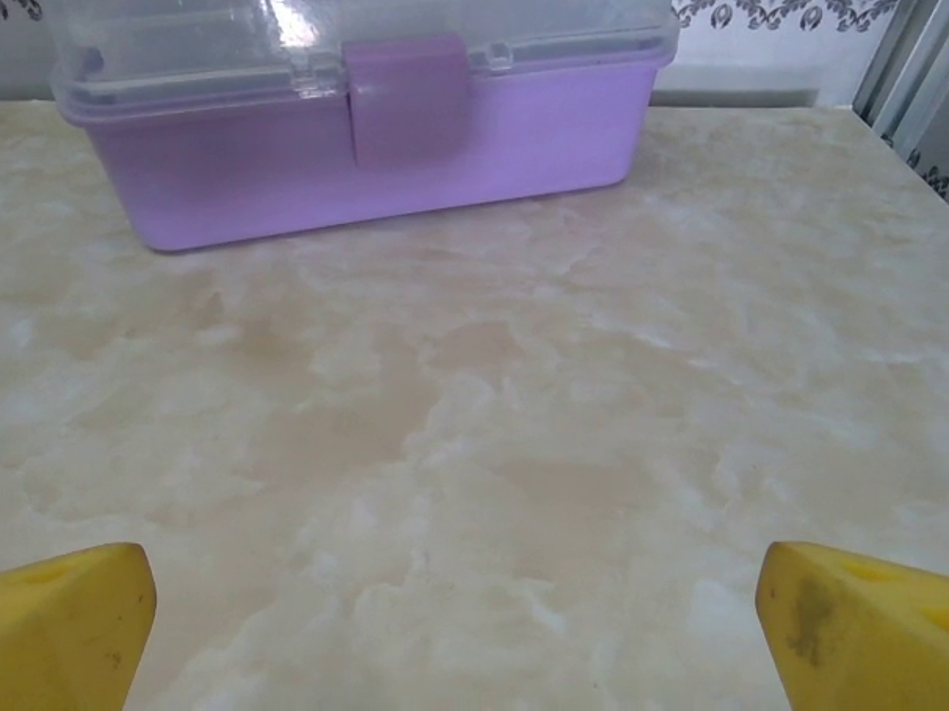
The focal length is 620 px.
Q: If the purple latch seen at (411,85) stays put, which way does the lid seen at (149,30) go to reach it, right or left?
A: right
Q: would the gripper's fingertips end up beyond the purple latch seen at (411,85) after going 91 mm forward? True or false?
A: false
